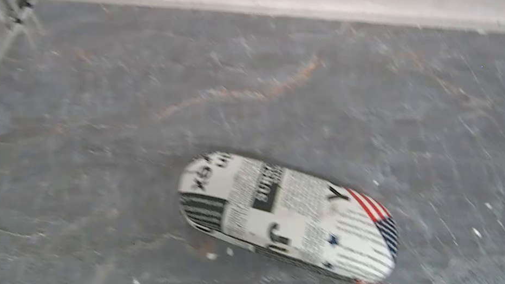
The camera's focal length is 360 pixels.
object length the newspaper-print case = 16 cm.
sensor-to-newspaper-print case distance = 25 cm.
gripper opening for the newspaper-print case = 6 cm.
